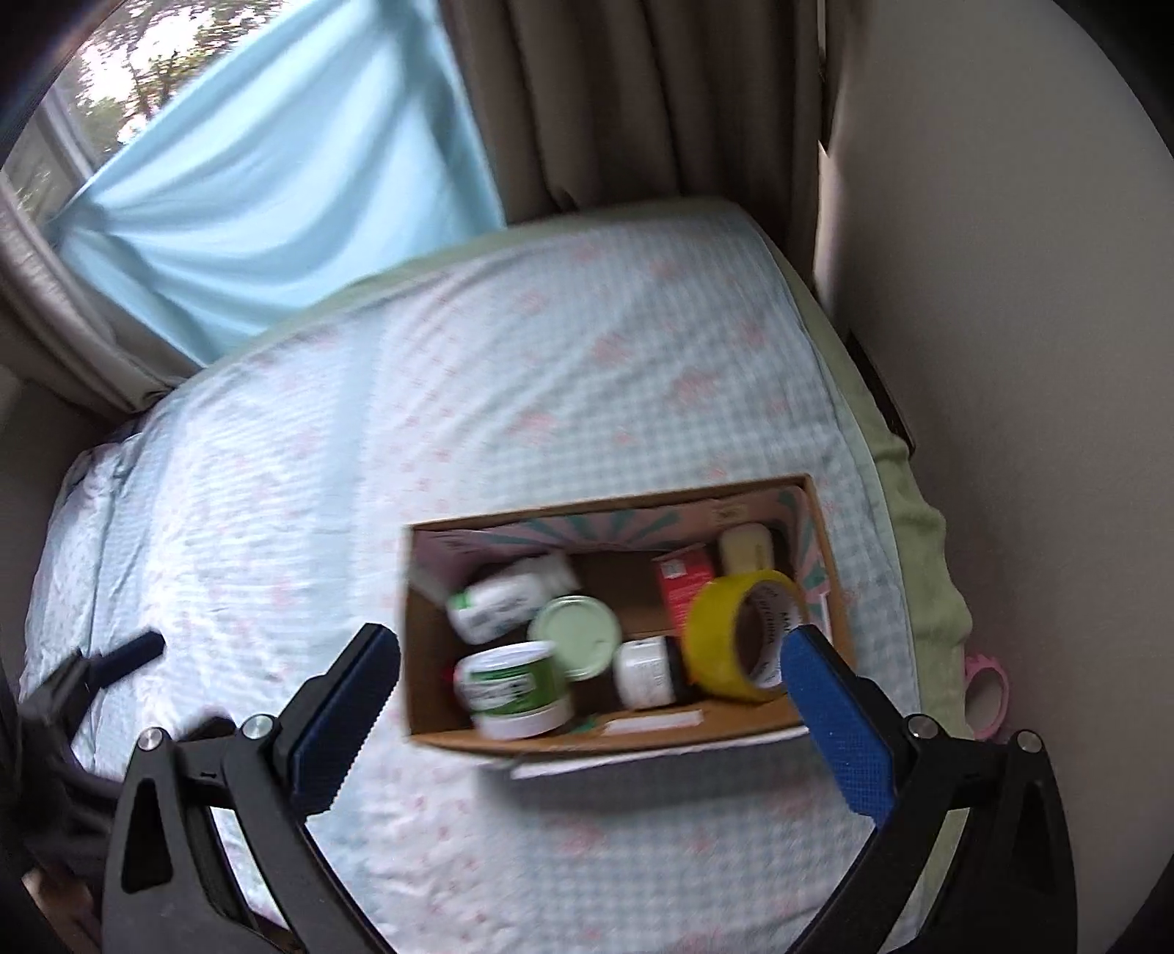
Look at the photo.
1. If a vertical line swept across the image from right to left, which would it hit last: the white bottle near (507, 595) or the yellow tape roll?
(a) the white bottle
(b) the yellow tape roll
a
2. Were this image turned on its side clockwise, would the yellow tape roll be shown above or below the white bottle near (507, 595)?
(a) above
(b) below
b
